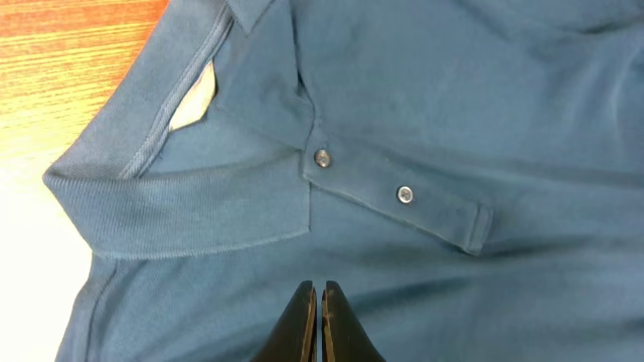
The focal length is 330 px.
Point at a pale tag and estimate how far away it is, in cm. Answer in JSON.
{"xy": [195, 102], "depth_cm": 20.1}
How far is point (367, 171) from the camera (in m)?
0.213
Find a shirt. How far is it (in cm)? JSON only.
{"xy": [406, 164], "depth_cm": 22.2}
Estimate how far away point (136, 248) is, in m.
0.179
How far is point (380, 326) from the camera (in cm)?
20.0
